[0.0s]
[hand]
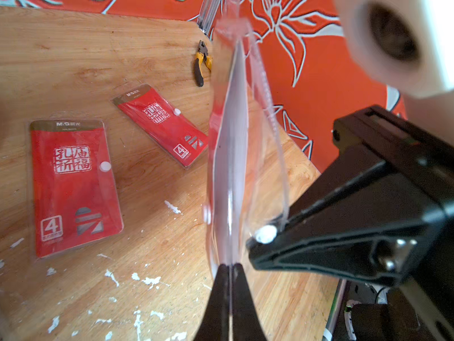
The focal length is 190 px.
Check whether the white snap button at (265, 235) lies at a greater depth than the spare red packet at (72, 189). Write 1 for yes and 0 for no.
0
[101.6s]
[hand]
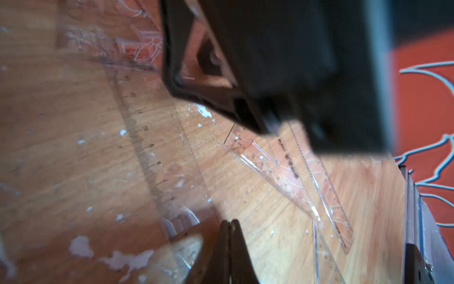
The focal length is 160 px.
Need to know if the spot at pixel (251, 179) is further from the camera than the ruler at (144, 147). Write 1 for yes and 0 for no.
1
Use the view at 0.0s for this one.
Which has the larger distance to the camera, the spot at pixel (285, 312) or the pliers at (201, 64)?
the pliers at (201, 64)
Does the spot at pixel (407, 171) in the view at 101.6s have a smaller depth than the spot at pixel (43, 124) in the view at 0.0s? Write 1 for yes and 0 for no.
0
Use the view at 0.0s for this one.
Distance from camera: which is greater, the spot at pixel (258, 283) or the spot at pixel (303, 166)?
the spot at pixel (303, 166)
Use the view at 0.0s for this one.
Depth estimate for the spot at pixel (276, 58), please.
roughly 54.1 cm
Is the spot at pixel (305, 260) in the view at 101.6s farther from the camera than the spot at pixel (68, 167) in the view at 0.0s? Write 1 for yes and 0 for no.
0
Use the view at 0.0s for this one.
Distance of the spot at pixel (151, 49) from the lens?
roughly 42.8 cm
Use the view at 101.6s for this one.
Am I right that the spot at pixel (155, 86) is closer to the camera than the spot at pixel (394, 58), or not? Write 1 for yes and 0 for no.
1
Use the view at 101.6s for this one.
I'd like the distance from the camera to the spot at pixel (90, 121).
roughly 7.9 cm
